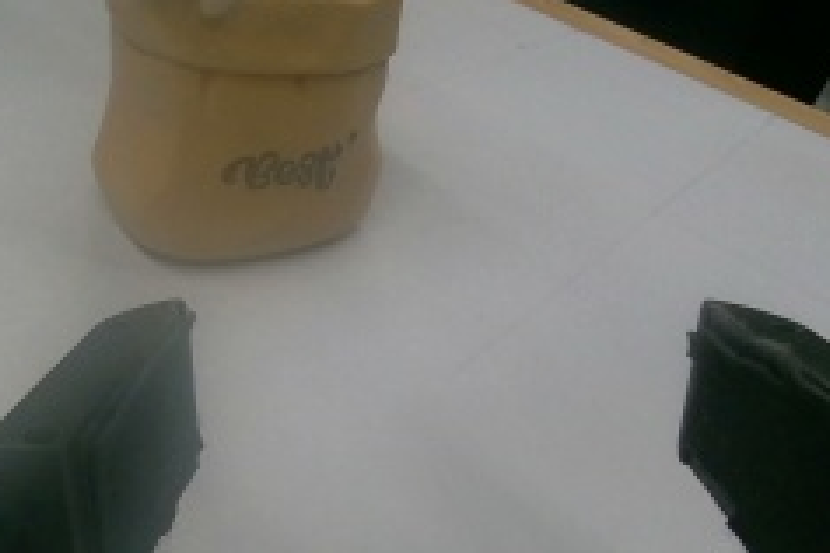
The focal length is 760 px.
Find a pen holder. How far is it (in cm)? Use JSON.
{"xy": [236, 148], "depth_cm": 19.9}
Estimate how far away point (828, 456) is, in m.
0.07
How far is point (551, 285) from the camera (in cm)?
24.5
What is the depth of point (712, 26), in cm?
150.7
